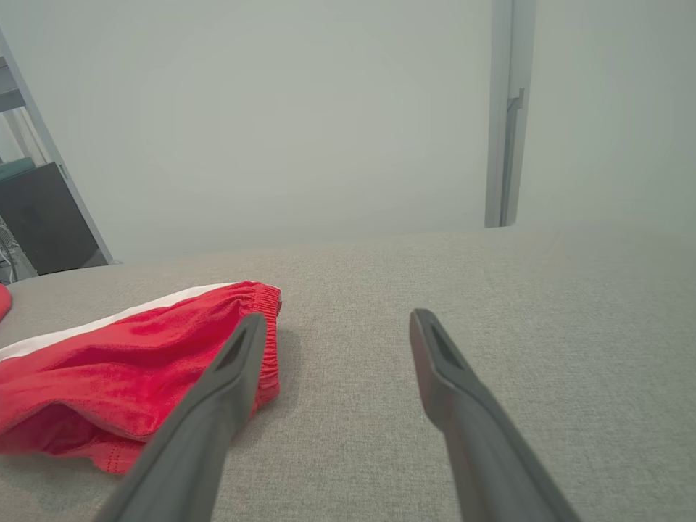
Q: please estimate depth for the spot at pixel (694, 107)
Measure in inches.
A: 26.3 inches
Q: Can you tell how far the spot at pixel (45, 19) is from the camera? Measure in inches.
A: 27.1 inches
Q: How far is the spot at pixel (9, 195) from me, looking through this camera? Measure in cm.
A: 115.7 centimetres
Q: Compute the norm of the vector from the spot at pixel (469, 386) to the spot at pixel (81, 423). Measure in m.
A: 0.251 metres
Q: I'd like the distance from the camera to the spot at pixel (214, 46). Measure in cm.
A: 70.1 centimetres
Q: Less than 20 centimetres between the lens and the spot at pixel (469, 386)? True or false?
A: true
